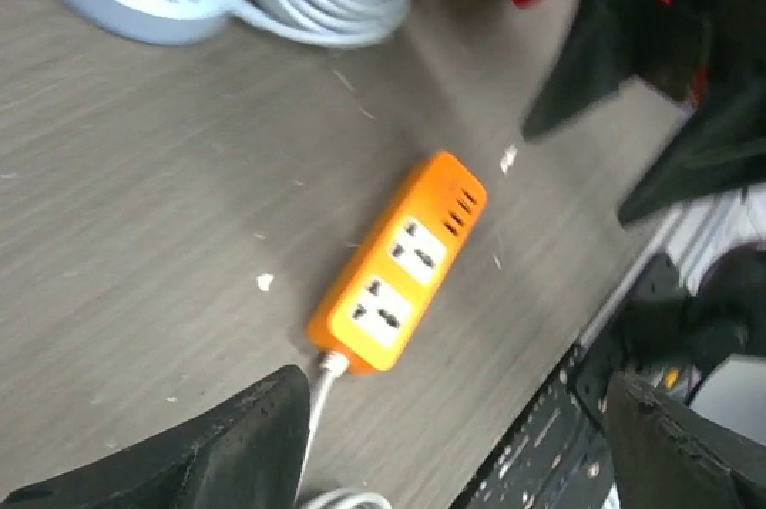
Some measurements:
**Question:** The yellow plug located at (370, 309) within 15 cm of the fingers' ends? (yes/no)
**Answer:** No.

